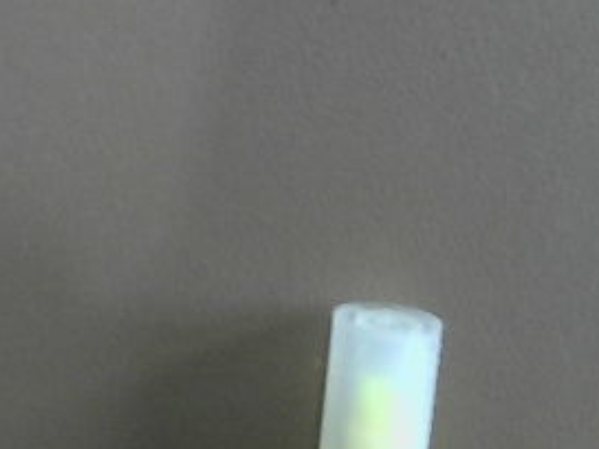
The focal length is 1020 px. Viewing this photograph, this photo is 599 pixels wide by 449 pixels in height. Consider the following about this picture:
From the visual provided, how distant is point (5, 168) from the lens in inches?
5.73

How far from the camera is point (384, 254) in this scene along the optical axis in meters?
0.153

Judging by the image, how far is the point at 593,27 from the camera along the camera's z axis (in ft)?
0.486

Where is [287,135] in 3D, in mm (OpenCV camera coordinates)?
(-2, -13, 148)

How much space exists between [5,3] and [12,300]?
4.3cm

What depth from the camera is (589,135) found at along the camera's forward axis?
5.96 inches

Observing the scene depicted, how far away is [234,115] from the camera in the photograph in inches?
5.78

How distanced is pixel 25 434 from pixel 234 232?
0.044 meters

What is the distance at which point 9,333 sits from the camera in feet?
0.494

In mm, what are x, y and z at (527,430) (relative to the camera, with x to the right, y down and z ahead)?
(34, 31, 160)

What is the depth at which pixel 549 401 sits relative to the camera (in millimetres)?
159

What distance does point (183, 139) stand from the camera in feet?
0.482

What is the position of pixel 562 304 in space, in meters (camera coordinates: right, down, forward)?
(0.039, 0.012, 0.156)

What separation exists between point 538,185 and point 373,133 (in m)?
0.026

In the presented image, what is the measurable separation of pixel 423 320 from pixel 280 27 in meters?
0.048

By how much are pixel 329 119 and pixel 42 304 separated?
0.164 ft

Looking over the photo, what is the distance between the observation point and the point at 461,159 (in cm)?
15.1
